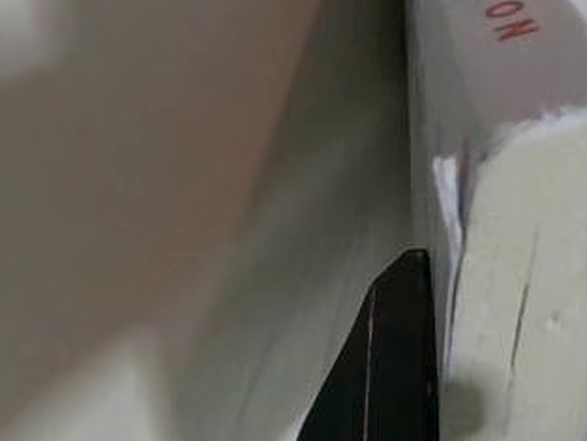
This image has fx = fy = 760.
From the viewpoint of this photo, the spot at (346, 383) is 77 millimeters away.
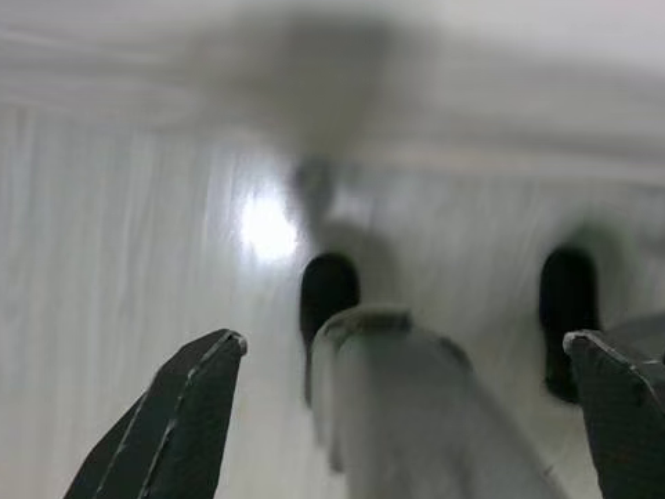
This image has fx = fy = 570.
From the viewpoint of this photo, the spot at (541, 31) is 176 millimeters away.
